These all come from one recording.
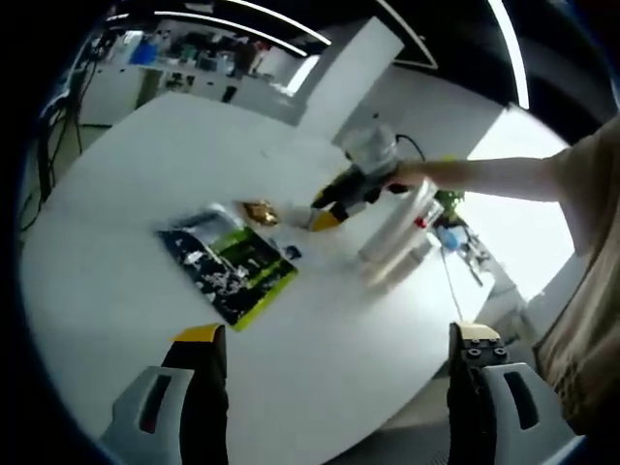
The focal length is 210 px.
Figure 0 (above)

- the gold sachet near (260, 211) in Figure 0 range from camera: 31.1 cm
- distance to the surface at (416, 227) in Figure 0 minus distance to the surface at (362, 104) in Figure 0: -262.1 cm
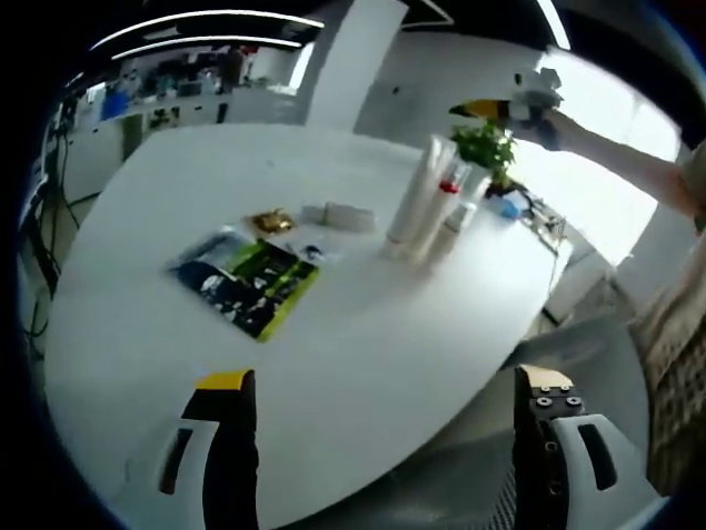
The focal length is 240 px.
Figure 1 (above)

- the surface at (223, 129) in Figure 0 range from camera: 47.9 cm
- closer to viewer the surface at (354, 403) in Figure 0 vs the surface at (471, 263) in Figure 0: the surface at (354, 403) in Figure 0
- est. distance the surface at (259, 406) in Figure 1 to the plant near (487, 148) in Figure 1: 111.5 cm
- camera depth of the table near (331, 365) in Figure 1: 19.8 cm
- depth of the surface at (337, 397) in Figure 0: 16.1 cm
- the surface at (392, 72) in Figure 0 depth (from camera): 252.7 cm
